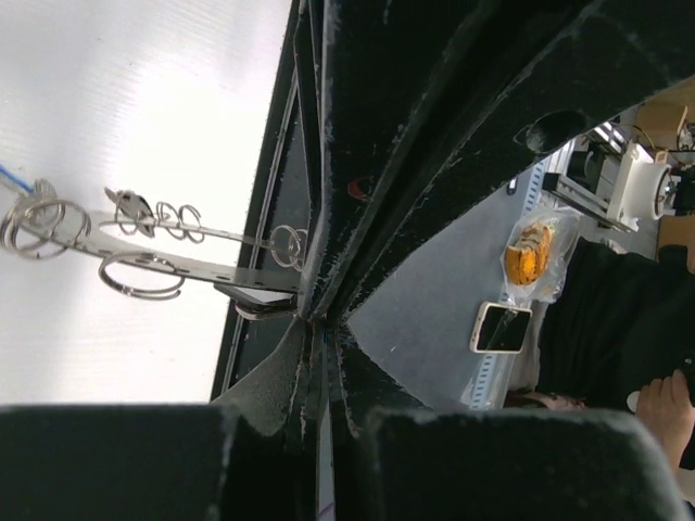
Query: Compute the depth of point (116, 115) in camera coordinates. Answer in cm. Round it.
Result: Depth: 32 centimetres.
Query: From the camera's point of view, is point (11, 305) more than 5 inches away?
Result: yes
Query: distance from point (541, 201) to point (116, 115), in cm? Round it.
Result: About 67 centimetres apart.
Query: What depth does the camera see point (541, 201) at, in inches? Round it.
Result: Estimated at 31 inches.
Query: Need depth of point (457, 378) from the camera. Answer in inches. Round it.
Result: It's roughly 29 inches from the lens.
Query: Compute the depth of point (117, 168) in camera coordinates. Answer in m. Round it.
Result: That's 0.33 metres.
